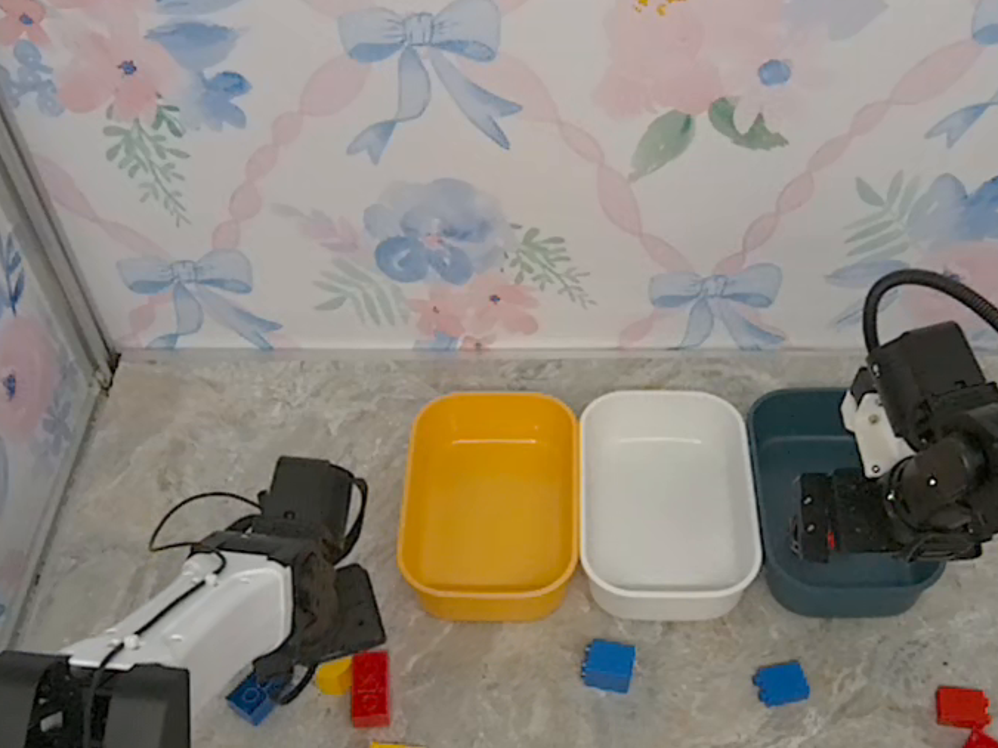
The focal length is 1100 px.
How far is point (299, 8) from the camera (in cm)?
96.3
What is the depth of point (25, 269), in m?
1.12
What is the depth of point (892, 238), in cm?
115.4
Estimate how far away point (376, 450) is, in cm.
115.3
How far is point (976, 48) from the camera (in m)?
0.99
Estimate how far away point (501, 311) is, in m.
1.22
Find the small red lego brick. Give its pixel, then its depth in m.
(952, 707), 0.963 m
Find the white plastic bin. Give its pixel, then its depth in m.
(669, 528), 1.077 m
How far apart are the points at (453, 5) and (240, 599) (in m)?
0.59
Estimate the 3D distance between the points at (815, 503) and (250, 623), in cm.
41.8
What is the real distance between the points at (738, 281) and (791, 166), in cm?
14.6
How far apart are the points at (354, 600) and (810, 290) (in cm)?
62.1
